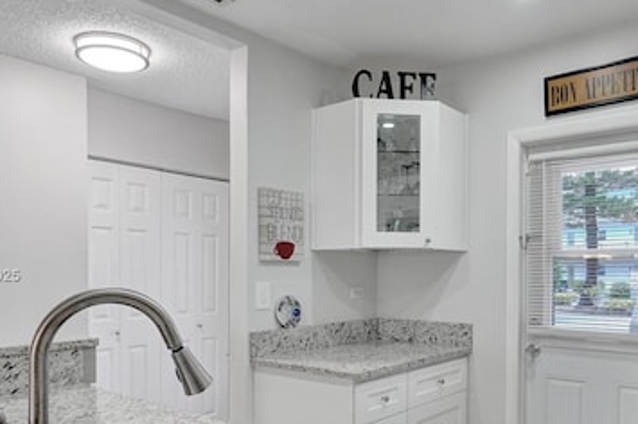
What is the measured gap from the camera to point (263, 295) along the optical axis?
2.85 m

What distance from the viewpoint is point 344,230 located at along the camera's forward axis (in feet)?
9.92

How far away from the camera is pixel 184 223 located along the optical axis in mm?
4444

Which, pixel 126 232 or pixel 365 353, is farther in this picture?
pixel 126 232

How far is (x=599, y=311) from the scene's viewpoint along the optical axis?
2643 mm

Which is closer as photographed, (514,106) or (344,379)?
(344,379)

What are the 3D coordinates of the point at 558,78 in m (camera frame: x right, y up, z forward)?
(1.26, 0.69, 2.88)

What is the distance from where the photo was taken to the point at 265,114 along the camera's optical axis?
2982mm

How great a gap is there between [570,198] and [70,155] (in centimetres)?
305

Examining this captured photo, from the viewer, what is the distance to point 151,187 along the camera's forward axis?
4276 mm

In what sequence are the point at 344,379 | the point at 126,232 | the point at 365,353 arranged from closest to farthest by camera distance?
the point at 344,379
the point at 365,353
the point at 126,232

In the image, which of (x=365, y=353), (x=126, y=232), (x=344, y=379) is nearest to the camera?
(x=344, y=379)

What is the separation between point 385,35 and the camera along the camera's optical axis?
118 inches

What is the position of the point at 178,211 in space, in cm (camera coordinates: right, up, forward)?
(-108, -1, 442)

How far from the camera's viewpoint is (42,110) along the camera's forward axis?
11.9ft

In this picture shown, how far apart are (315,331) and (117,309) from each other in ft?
5.61

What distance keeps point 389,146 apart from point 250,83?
2.59ft

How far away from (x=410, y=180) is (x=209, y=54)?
1.38 meters

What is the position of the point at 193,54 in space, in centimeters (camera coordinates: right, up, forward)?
(-71, 88, 336)

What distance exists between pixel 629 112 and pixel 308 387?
2032mm

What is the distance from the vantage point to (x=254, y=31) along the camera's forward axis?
2997mm

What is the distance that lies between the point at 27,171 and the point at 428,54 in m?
2.49

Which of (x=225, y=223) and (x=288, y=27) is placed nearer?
(x=288, y=27)
